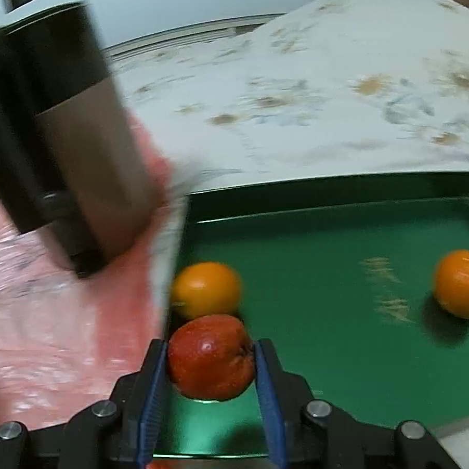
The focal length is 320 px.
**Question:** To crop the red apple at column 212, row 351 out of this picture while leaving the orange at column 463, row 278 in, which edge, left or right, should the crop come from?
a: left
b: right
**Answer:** a

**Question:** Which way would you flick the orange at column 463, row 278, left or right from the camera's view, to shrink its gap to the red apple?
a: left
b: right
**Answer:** a

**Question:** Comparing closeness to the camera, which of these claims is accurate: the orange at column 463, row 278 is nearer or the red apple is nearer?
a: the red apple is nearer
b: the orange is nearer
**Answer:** a

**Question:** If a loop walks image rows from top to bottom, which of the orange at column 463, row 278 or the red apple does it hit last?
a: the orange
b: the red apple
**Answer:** b

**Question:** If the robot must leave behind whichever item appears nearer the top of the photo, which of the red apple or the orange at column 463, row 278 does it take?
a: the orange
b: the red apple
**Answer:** b

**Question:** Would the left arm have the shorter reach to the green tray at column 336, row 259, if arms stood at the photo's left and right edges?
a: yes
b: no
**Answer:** b

